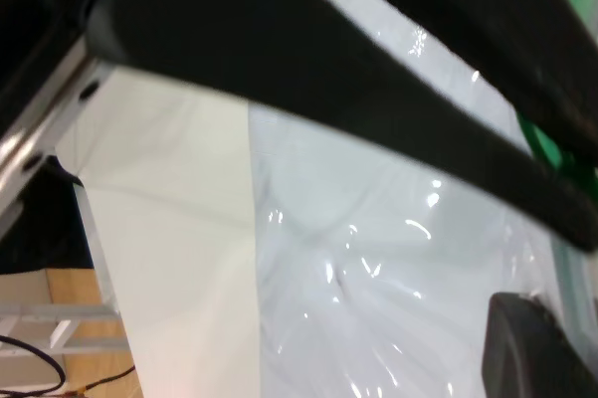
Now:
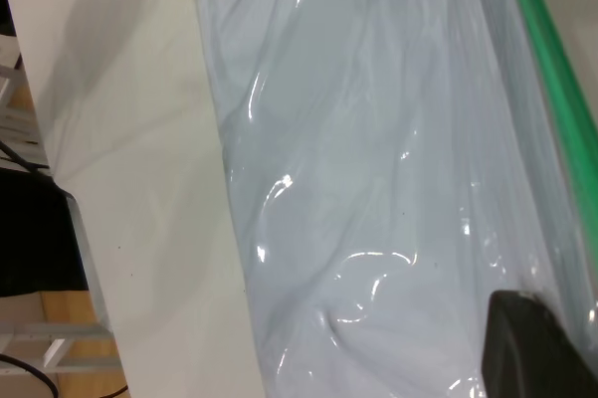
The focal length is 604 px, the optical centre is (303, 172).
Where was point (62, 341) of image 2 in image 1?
[68, 323]
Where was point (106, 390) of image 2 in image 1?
[113, 370]
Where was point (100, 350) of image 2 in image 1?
[107, 331]
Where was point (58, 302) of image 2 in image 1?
[64, 283]
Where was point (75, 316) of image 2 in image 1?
[81, 297]
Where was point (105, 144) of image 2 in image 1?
[112, 126]
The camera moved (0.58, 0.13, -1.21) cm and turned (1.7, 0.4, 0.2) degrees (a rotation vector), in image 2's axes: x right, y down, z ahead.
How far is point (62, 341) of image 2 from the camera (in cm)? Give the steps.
Same point in image 1: (68, 323)
Lens distortion: small
With the camera's turn undone = (68, 323) rotated by (-1.7, -0.4, -0.2) degrees = (62, 343)
Disparity in y = 343 − 341 = 2 px, too small to triangulate
Estimated depth ≈ 113.9 cm
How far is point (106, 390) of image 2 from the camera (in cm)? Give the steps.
Same point in image 1: (113, 370)
Lens distortion: small
With the camera's turn undone = (113, 370) rotated by (-1.7, -0.4, -0.2) degrees = (107, 391)
Disparity in x = 107 − 106 = 1 px, too small to triangulate
Estimated depth ≈ 145.8 cm
